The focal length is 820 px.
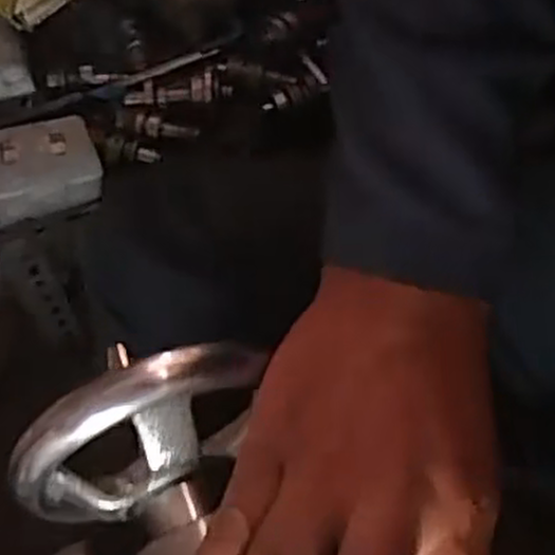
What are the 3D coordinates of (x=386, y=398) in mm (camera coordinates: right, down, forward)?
(35, 39, 271)

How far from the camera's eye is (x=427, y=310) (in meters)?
0.291

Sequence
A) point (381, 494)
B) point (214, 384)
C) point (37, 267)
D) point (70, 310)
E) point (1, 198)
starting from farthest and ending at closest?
point (70, 310)
point (37, 267)
point (1, 198)
point (214, 384)
point (381, 494)

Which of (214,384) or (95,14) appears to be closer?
(214,384)

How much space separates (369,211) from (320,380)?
70 millimetres

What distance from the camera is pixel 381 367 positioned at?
0.911ft

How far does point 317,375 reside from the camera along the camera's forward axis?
28.0 cm

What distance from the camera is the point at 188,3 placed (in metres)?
0.713

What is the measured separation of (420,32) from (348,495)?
0.557 feet

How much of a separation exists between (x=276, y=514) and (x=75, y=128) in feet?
1.511

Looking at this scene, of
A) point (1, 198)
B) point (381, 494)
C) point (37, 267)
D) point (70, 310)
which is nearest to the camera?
point (381, 494)

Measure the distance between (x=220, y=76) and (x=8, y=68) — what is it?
0.176m

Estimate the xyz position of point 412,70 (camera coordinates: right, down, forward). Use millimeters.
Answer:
(51, -78, 306)

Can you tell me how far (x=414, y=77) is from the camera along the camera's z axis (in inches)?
12.04

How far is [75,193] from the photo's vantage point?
0.630 m

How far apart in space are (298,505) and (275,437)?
0.088ft

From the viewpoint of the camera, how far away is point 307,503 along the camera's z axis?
9.76 inches

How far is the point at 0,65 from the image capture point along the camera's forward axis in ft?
2.154

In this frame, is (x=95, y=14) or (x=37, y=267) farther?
(x=95, y=14)

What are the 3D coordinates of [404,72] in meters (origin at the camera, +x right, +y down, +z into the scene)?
(0.048, -0.078, 0.307)

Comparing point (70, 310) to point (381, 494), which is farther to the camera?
point (70, 310)

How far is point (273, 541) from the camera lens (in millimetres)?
242
